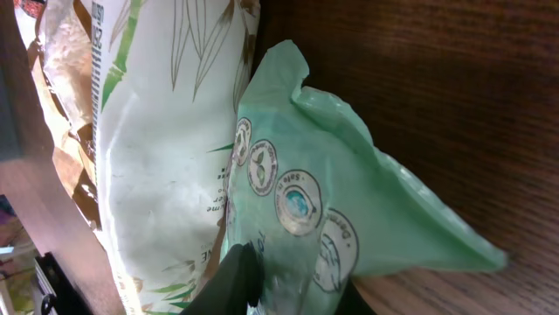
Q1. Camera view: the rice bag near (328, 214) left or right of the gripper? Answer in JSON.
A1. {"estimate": "right"}

